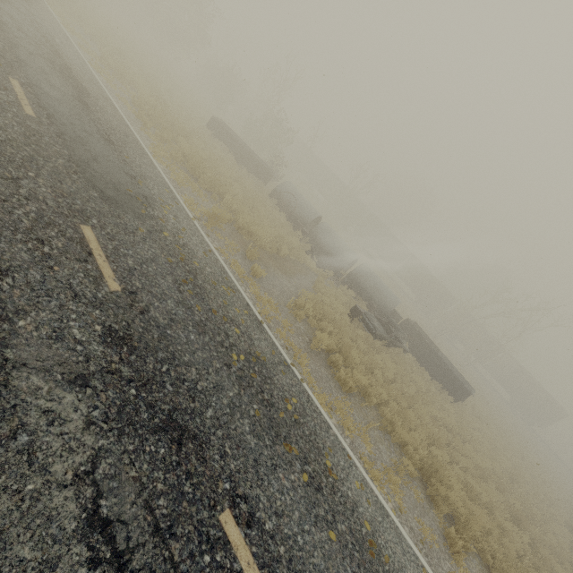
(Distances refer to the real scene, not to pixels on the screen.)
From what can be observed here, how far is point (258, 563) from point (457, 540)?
6.35 metres

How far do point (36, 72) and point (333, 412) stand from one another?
1202cm

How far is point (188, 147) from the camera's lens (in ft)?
45.5

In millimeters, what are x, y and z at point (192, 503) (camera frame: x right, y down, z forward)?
(-1065, 2470, 3260)

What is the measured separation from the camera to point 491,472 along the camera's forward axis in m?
13.2

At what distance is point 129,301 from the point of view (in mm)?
4617

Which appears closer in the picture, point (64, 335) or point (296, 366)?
point (64, 335)

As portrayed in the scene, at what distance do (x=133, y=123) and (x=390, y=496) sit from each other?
14930mm

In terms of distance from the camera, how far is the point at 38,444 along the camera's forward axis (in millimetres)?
2682

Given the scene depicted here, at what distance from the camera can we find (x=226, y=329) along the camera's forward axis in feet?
19.8

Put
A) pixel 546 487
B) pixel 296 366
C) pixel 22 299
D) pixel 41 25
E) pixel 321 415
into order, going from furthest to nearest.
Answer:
pixel 546 487 → pixel 41 25 → pixel 296 366 → pixel 321 415 → pixel 22 299

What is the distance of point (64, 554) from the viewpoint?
2342 millimetres

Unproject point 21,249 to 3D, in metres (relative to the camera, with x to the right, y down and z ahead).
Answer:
(-3.61, -0.51, 3.91)

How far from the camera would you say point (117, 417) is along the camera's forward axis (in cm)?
332

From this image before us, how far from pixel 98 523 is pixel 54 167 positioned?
19.8ft

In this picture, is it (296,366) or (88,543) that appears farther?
(296,366)

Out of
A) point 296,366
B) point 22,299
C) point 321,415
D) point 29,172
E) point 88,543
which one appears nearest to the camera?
point 88,543

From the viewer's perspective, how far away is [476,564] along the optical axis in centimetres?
721

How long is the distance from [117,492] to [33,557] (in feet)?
2.26

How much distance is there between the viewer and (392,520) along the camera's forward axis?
18.9 ft

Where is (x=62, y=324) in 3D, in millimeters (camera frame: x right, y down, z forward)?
(-2821, 479, 3604)

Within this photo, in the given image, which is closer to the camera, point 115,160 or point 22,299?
point 22,299

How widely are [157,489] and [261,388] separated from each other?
103 inches
